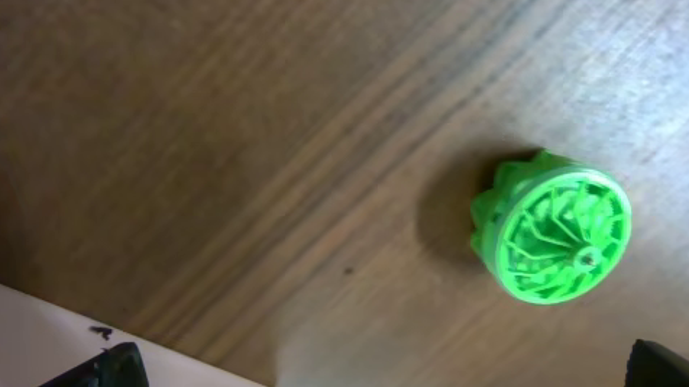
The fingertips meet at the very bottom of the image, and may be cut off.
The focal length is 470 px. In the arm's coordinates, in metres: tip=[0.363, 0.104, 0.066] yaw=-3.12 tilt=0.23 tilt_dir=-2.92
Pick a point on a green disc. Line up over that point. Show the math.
Green disc: at (553, 212)
Where the gripper would land: (327, 218)
Offset right in the picture: about 0.071 m
Offset up in the picture: about 0.006 m
Picture right, in the arm's axes = (cos(yaw), sin(yaw)) = (cos(-3.12), sin(-3.12)) = (-1.000, -0.022)
Picture up, in the arm's axes = (-sin(yaw), cos(yaw)) = (0.022, -1.000)
Move = offset right * picture right + offset up * picture up = 0.071 * (-1.000, -0.022) + 0.006 * (0.022, -1.000) = (-0.071, -0.008) m
New position = tip + move = (0.363, 0.104) + (-0.071, -0.008) = (0.292, 0.096) m
Distance to move = sqrt((-0.071)^2 + (-0.008)^2) = 0.071 m
Lined up before the move (within 0.02 m)? 0.071 >= 0.02, so no
